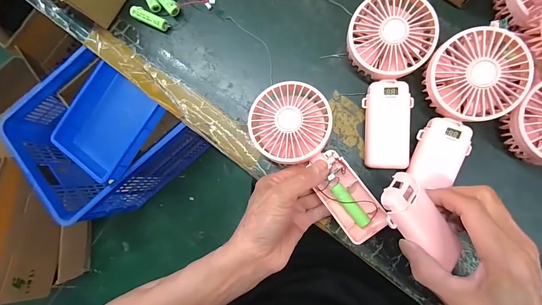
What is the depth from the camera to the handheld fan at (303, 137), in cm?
29.8
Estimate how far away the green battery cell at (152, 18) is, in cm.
36.1
